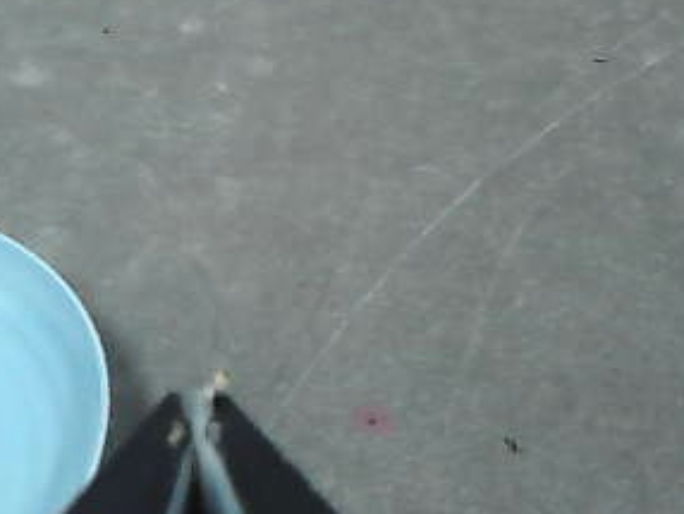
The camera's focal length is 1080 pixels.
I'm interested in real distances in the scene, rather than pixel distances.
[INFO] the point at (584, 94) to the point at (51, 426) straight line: 28.1 centimetres.
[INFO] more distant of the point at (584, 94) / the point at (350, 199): The point at (584, 94).
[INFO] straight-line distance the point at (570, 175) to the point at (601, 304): 7.7 centimetres.
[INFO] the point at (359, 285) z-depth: 34.9 centimetres.
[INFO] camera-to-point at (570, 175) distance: 41.2 centimetres.
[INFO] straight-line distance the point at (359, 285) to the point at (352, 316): 1.6 centimetres.
